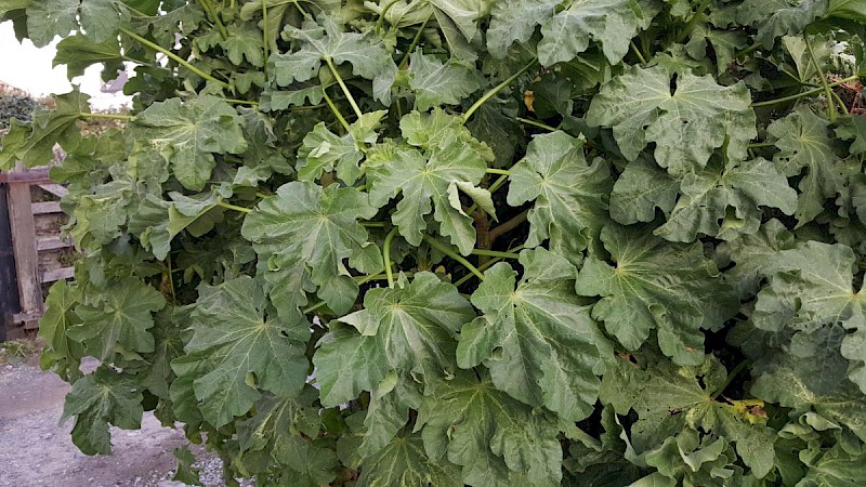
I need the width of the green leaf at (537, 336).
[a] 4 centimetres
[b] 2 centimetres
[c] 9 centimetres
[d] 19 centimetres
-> [d]
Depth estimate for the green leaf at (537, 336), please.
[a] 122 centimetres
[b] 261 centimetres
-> [a]
